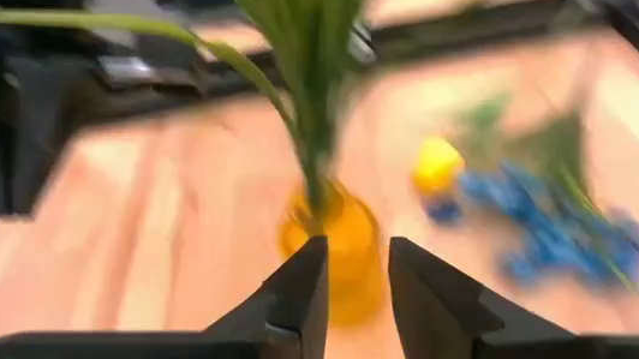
How far back from the lens is the spot at pixel column 210, row 205? (Unit: metres)
Answer:
0.380 m
Tell me how far into the scene the spot at pixel column 73, row 166 sits, measured from the camera. (Unit: metres)
Answer:
0.458 m
Work out how far the spot at pixel column 248, row 215 is from the spot at pixel column 629, row 269. (Unit: metres)
Answer:
0.305 m
Estimate, in the real 3D scene, the distance from the spot at pixel column 344, row 287 to the spot at pixel column 127, row 189. (Unit: metres)
Answer:
0.286 m
Which one is more distant from the lens: the spot at pixel column 248, row 215 or the spot at pixel column 629, row 269?
Answer:
the spot at pixel column 248, row 215
Tell me which of the spot at pixel column 127, row 189 and the spot at pixel column 344, row 287 sits nearer to the lens.
Answer:
the spot at pixel column 344, row 287
What is the distance between the camera and the spot at pixel column 388, row 233? (Unit: metres)
Answer:
0.325 m
What distance separates the spot at pixel column 210, row 205 from the spot at pixel column 388, row 233? (Unit: metres)
Answer:
0.175 m
